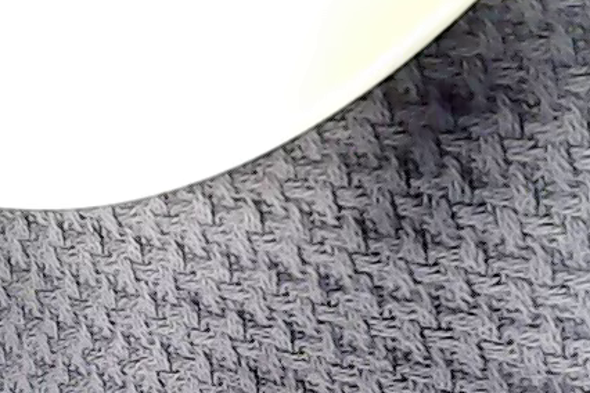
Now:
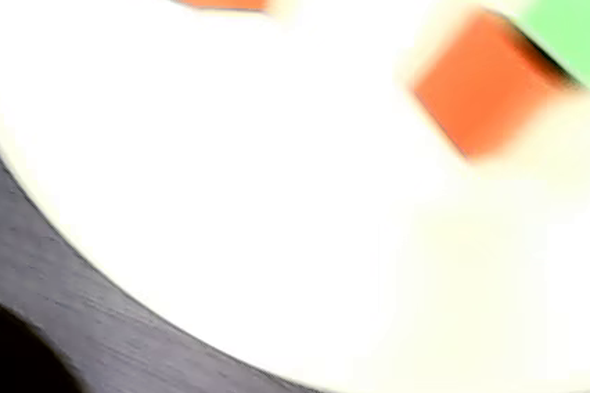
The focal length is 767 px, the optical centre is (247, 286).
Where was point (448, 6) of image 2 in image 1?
out of view
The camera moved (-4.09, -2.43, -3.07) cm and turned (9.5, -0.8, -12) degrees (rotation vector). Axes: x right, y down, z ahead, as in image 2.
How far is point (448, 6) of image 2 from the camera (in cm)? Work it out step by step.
Match in image 1: out of view, so can't triangulate
Estimated depth ≈ 15.1 cm
